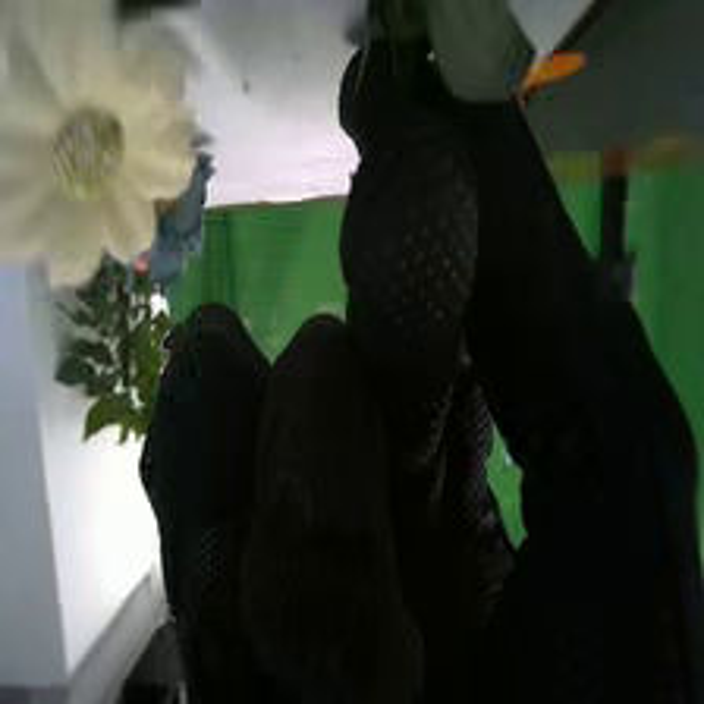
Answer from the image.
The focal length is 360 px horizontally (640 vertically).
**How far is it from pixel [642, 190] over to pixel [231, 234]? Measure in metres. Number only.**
1.418

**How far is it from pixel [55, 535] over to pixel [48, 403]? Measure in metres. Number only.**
0.521

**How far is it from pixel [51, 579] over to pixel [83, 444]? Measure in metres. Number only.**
0.535

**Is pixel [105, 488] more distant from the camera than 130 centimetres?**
yes

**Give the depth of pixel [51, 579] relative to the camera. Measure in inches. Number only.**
96.0

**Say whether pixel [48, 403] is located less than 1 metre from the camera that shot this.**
no

